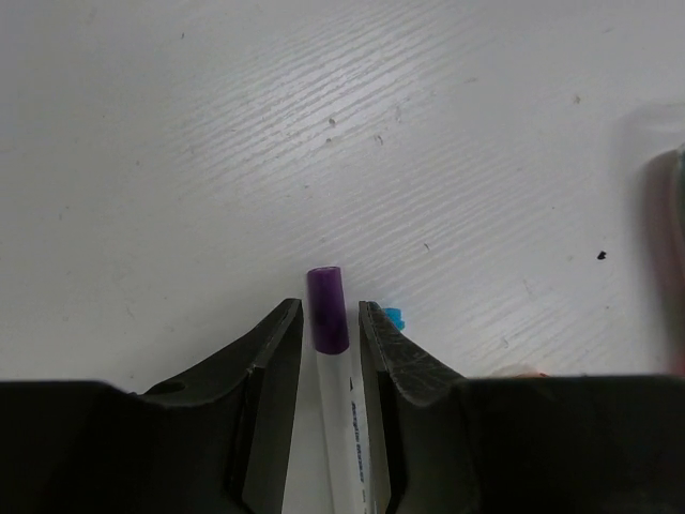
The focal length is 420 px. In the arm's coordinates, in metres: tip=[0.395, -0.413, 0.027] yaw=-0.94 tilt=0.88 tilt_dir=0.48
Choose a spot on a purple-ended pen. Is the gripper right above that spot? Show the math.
Purple-ended pen: pixel (324, 281)
Going straight down, the gripper lands at: (328, 307)
Offset right in the image ≈ -0.001 m
Offset up in the image ≈ 0.009 m
Image right, in the arm's axes = (cos(yaw), sin(yaw)) = (cos(-0.94), sin(-0.94)) = (0.590, -0.808)
Image up, in the arm's axes = (-sin(yaw), cos(yaw)) = (0.808, 0.590)
Move = offset right × image right + offset up × image up = -0.001 × (0.590, -0.808) + 0.009 × (0.808, 0.590) = (0.007, 0.006) m
Target = tip + move = (0.395, -0.413) + (0.007, 0.006) = (0.402, -0.407) m
Distance to move = √(0.007² + 0.006²) = 0.009 m
Lined up (within 0.02 m)? 0.009 < 0.02, so yes
